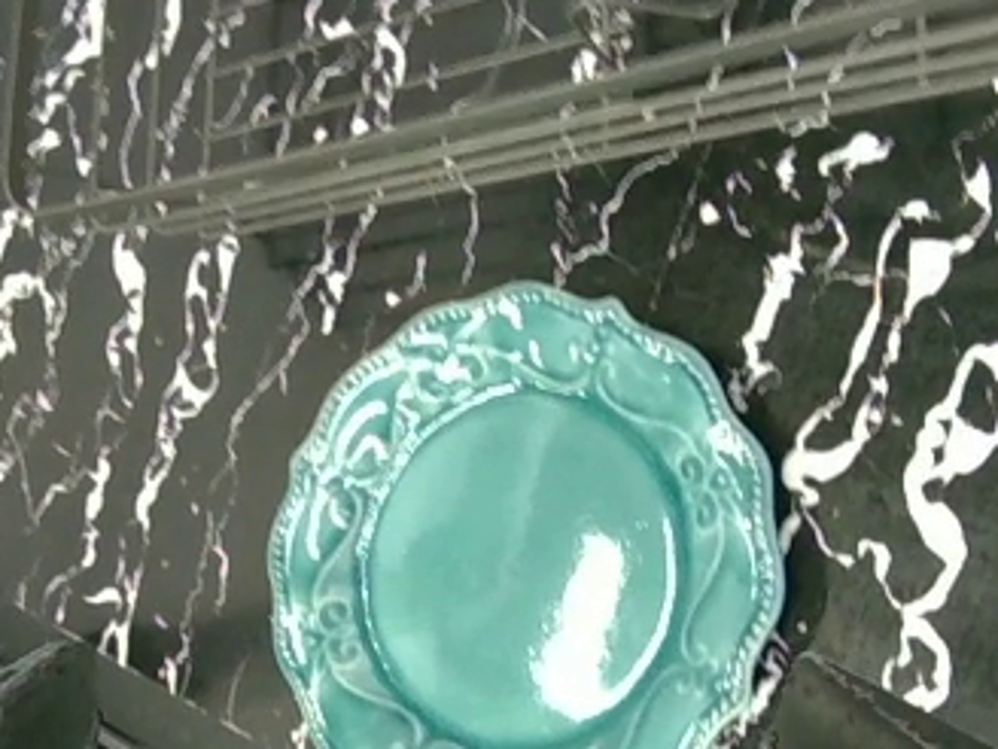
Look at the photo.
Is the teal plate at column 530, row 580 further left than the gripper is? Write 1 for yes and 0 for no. 0
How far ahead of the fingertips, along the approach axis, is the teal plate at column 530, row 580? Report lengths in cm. 18.7
